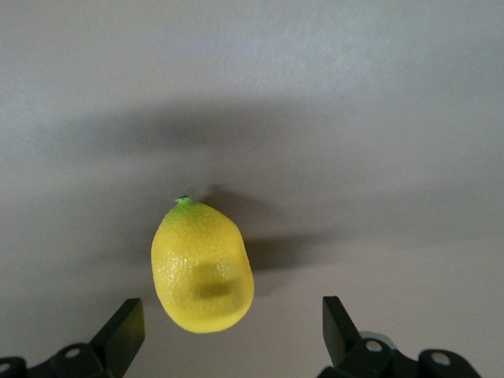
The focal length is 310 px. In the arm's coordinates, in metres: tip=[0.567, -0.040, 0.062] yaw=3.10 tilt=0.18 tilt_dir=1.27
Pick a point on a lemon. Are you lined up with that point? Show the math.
Lemon: pixel (203, 281)
Where the gripper would land: (237, 280)
Gap right in the picture: about -0.019 m
Gap up in the picture: about 0.003 m
Picture right, in the arm's axes = (cos(yaw), sin(yaw)) = (cos(3.10), sin(3.10)) = (-0.999, 0.042)
Picture up, in the arm's axes = (-sin(yaw), cos(yaw)) = (-0.042, -0.999)
Move = gap right * picture right + gap up * picture up = -0.019 * (-0.999, 0.042) + 0.003 * (-0.042, -0.999) = (0.019, -0.004) m
Goal = tip + move = (0.567, -0.040) + (0.019, -0.004) = (0.586, -0.044) m
Distance to move = sqrt(0.019^2 + (-0.004)^2) = 0.019 m
Lined up (within 0.02 m)? 0.019 < 0.02, so yes
